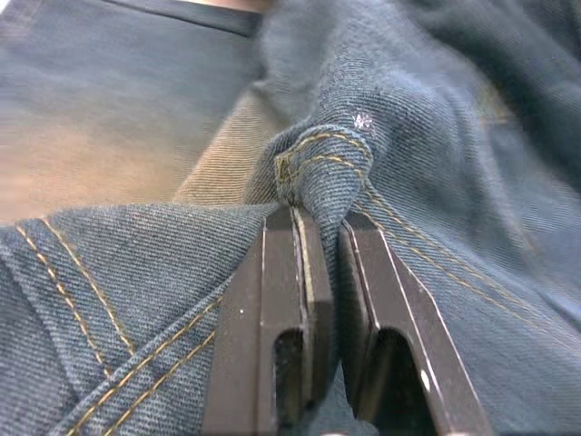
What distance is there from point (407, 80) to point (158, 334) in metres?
0.100

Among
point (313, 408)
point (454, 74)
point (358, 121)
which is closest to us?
point (313, 408)

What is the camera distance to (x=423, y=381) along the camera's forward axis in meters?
0.054

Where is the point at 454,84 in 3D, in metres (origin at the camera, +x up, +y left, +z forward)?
(0.047, -0.059, 0.125)

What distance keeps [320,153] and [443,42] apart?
8.8cm

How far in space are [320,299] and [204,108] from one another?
139 millimetres

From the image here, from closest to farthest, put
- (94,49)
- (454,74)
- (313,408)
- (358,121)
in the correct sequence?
(313,408) < (358,121) < (454,74) < (94,49)

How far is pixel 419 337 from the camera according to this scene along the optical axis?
0.058 metres

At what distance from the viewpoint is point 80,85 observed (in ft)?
0.659

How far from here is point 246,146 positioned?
0.143 m

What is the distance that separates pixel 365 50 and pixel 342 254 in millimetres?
73

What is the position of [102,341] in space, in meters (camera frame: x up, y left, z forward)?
(-0.028, 0.042, 0.079)

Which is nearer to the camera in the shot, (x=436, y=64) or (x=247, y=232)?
(x=247, y=232)

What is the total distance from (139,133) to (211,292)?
0.126m

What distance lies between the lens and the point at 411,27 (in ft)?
0.439

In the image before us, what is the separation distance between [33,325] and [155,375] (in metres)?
0.031

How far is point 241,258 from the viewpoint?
0.091m

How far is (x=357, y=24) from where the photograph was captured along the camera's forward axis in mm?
120

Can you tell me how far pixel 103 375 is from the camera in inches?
2.99

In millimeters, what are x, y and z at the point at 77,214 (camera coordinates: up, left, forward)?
(1, 57, 96)

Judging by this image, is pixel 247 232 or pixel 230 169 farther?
pixel 230 169

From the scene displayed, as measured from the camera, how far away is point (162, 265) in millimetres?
92
